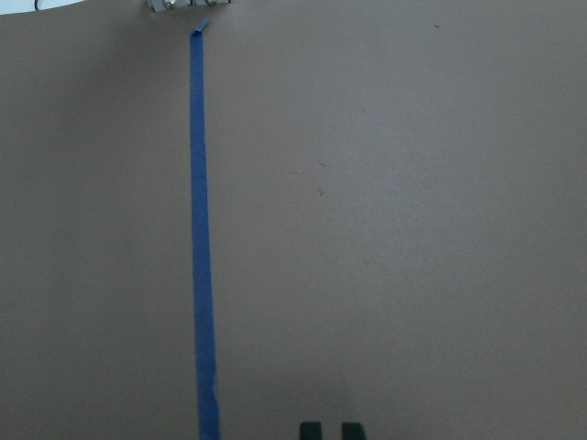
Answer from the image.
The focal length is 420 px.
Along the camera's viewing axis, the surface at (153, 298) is 22.9 centimeters out.
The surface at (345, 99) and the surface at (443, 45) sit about 9.2 centimeters from each other.
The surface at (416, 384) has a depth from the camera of 20.3 centimeters.
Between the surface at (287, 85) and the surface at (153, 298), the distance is 17.2 centimeters.
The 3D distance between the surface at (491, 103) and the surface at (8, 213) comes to 32.0 centimeters.
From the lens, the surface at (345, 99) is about 29.5 centimeters away.
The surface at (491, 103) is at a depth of 28.8 centimeters.
